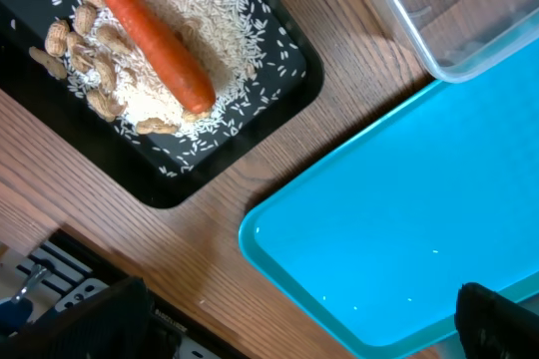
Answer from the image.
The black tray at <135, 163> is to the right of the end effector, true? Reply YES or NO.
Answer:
NO.
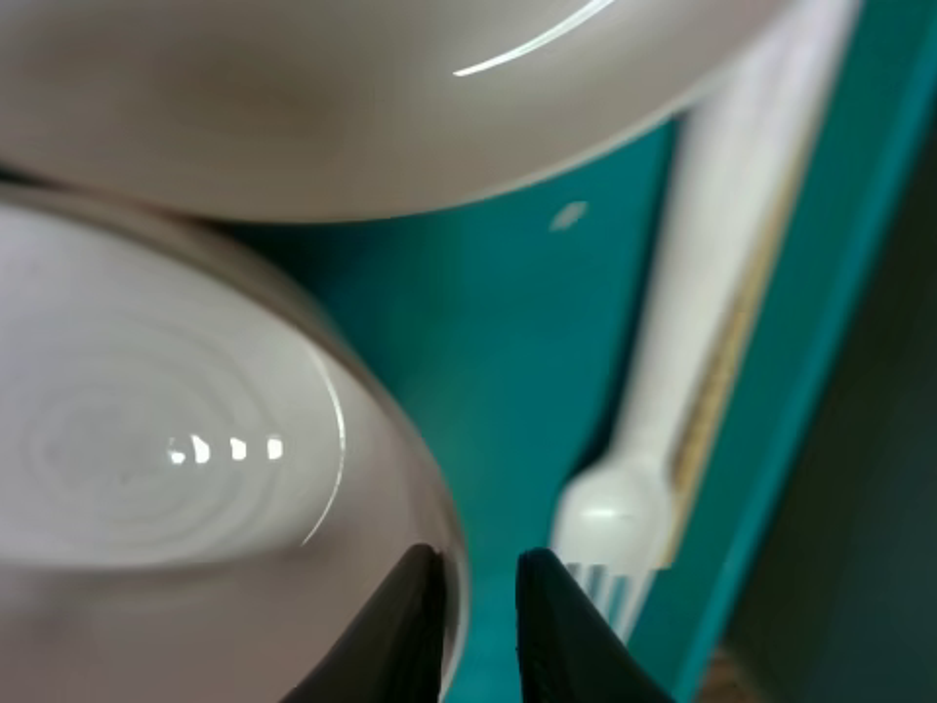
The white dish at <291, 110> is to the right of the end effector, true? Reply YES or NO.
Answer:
NO.
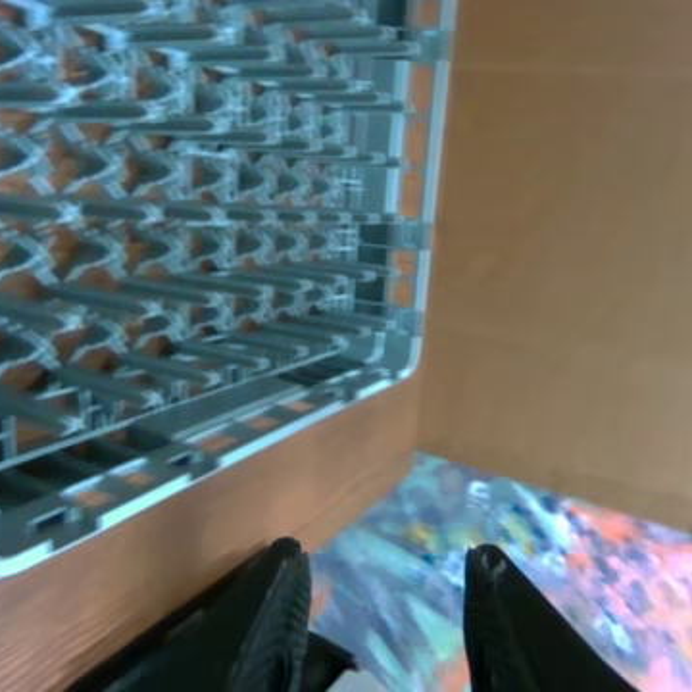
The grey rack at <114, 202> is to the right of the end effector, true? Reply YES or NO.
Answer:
NO.
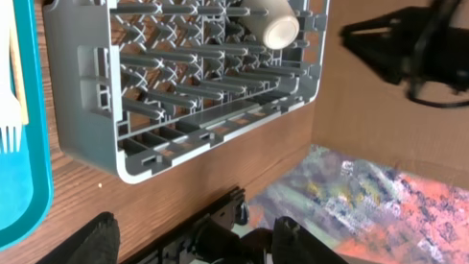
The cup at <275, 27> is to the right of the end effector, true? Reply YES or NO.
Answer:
YES.
